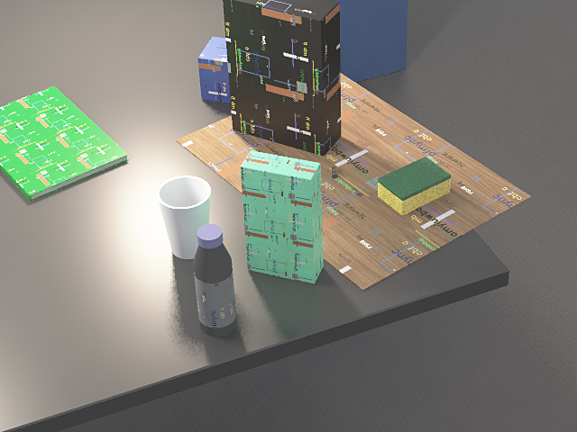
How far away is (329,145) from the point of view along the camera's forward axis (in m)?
1.877

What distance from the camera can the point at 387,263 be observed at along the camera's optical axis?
168.2cm

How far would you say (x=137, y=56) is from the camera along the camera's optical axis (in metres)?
2.108

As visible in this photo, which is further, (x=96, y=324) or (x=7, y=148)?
(x=7, y=148)

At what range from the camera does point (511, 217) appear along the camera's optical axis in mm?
2840

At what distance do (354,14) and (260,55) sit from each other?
1.378 metres

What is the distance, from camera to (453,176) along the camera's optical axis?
1.822 m

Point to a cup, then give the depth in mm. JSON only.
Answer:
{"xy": [184, 212], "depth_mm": 1644}

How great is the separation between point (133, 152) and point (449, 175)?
46.6cm

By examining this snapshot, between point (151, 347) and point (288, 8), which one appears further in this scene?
point (288, 8)

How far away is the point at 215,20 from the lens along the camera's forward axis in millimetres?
2190

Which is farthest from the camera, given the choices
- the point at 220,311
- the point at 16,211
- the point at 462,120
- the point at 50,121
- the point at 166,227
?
the point at 462,120

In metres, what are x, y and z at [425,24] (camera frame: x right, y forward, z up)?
(0.369, 3.496, 0.517)

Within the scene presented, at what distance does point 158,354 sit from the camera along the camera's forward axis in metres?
1.568

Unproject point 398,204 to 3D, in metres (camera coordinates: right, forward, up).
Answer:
(0.149, 1.751, 0.015)

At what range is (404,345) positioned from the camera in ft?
8.338

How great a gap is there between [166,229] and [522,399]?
995 millimetres

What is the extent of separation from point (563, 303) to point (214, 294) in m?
1.255

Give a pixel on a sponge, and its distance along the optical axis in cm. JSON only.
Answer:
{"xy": [414, 185], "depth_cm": 175.7}
